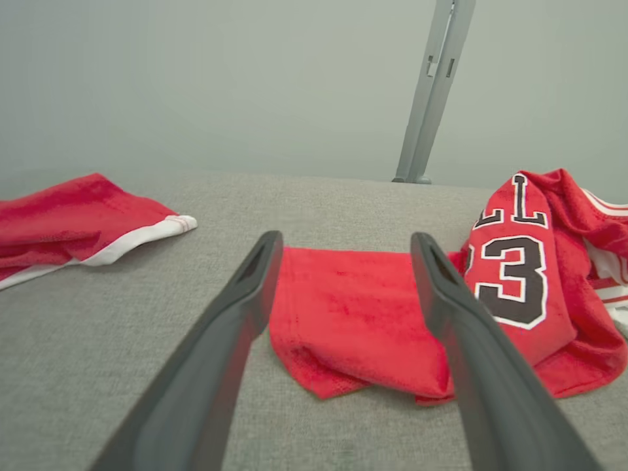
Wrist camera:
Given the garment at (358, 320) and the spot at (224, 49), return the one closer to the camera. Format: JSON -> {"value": "garment at (358, 320)"}
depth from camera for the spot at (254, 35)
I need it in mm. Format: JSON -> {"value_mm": 568}
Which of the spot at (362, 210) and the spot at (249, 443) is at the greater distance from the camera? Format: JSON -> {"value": "spot at (362, 210)"}
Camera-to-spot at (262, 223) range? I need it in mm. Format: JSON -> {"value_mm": 317}
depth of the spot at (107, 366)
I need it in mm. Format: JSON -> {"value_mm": 194}
